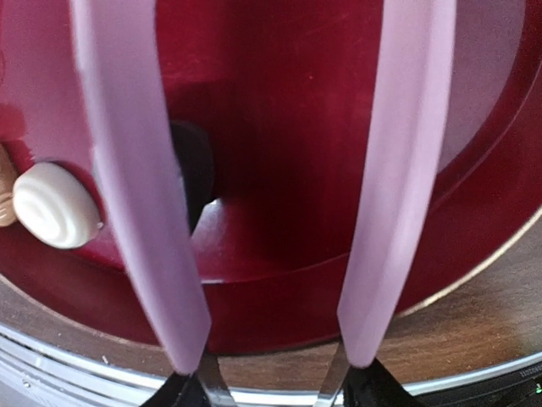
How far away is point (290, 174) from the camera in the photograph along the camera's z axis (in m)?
0.08

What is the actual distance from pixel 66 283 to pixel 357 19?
129 millimetres

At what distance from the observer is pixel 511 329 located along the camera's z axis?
10.3cm

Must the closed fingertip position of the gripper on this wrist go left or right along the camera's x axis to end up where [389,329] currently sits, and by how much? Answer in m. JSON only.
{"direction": "right", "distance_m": 0.045}

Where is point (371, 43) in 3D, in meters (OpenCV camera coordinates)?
(0.025, -0.041, 0.065)

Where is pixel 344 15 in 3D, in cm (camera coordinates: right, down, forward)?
(1.8, -4.8, 6.3)

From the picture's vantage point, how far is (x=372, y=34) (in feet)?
0.21

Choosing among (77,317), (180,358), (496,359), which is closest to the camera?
(180,358)

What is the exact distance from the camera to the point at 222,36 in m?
0.07

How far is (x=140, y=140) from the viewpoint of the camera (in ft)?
0.15

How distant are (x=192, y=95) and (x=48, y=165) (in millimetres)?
60

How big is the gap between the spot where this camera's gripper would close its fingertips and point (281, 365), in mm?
29

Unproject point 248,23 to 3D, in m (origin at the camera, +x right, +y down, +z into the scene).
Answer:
(-0.007, -0.046, 0.065)

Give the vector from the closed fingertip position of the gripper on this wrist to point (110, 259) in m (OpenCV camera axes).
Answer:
(-0.063, -0.033, 0.001)

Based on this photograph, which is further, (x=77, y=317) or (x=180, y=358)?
(x=77, y=317)

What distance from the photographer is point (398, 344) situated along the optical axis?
0.11 m

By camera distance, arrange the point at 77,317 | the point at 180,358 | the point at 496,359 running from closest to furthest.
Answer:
the point at 180,358
the point at 77,317
the point at 496,359

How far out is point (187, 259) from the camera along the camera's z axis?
0.208ft

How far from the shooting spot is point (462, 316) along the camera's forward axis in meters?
0.10

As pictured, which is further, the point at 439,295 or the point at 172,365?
the point at 172,365

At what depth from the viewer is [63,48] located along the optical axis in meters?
0.07

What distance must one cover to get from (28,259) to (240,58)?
0.11 meters

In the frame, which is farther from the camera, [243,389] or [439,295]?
[243,389]

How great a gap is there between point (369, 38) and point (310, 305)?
75mm

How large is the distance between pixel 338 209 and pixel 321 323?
3.2 cm

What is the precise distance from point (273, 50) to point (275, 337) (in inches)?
3.02

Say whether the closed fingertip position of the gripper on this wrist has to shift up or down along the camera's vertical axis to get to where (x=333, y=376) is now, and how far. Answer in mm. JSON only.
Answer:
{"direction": "down", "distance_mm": 28}
